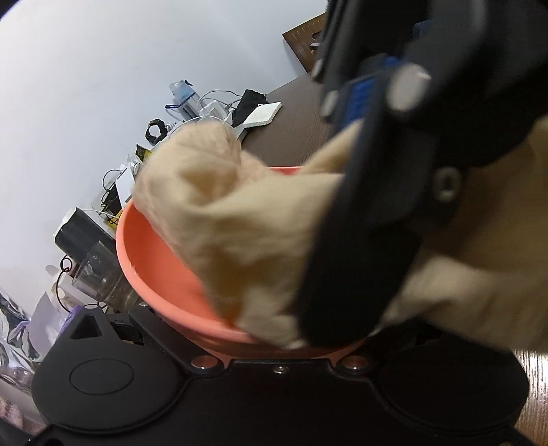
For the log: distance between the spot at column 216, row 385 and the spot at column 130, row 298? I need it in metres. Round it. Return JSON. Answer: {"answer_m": 0.36}
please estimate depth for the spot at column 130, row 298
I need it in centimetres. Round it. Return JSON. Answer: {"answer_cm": 33}
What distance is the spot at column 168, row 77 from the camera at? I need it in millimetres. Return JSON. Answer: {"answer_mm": 794}
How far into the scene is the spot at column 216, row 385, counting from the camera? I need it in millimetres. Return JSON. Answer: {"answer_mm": 53}
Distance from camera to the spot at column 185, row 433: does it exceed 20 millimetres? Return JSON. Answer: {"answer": true}
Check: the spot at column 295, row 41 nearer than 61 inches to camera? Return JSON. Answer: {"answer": true}
